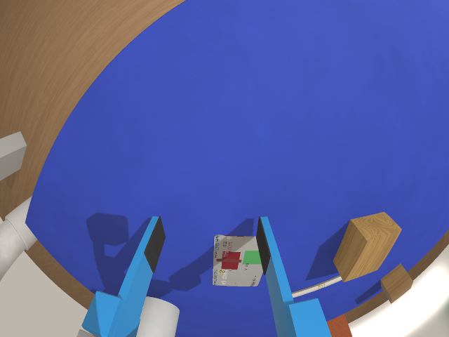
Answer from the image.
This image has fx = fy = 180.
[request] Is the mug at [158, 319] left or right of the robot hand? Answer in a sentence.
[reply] To line up with the mug at [158, 319], the gripper must shift left.
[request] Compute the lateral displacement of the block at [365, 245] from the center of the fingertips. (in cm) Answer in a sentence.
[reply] Laterally, the block at [365, 245] lies away from the gripper tips by 13.6 centimetres right.
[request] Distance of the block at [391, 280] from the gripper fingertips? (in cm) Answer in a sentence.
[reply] Measured from the fingertips, the block at [391, 280] is 36.4 centimetres away.
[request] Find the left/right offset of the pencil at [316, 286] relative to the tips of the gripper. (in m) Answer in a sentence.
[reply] In the left-right direction, the pencil at [316, 286] is displaced from the claw by 0.134 metres right.
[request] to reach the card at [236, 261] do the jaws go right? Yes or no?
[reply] Yes
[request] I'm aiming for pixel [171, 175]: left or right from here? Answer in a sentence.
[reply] With the gripper as reference, pixel [171, 175] sits to the left.
